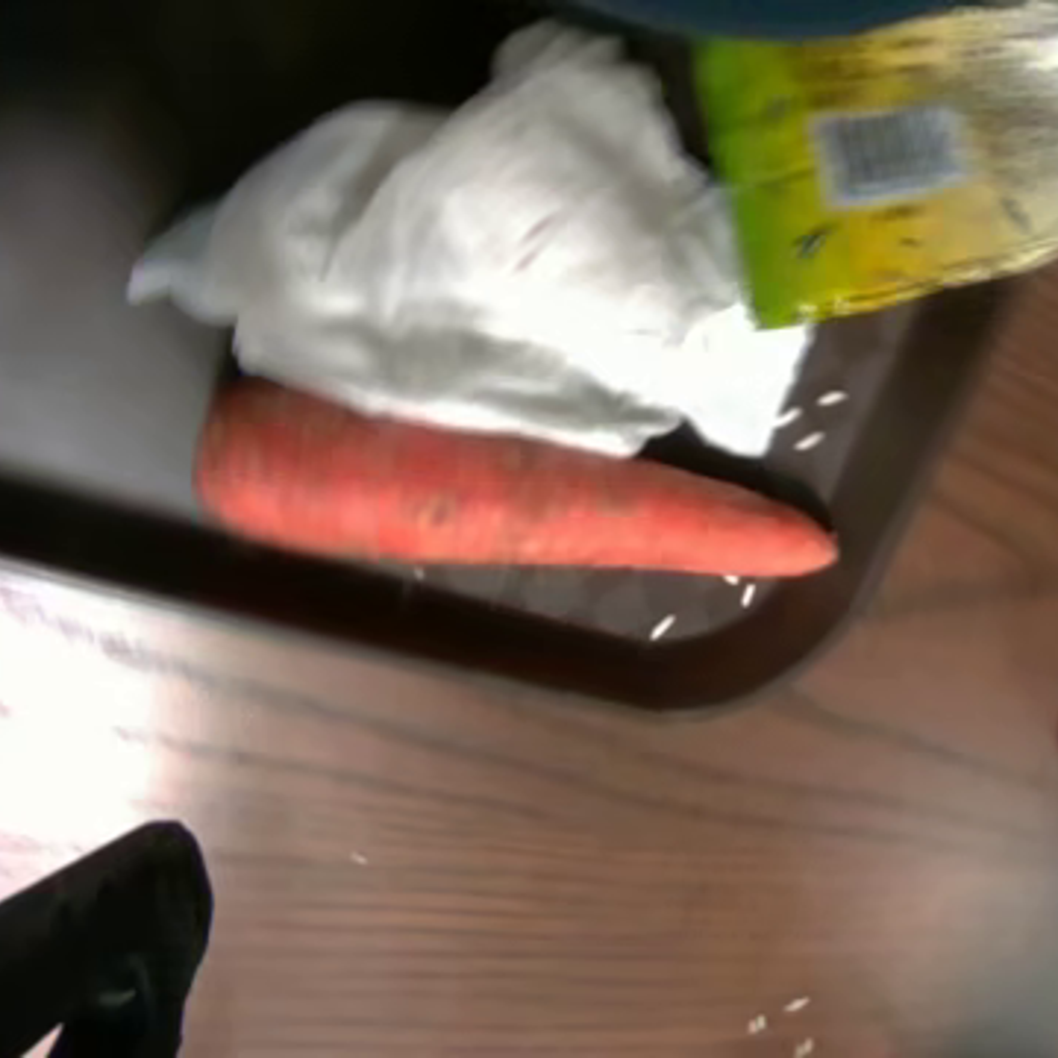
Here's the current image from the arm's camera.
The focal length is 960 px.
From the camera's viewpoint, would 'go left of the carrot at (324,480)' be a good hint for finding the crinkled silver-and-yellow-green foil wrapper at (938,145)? no
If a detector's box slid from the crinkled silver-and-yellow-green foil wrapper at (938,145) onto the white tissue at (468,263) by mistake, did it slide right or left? left
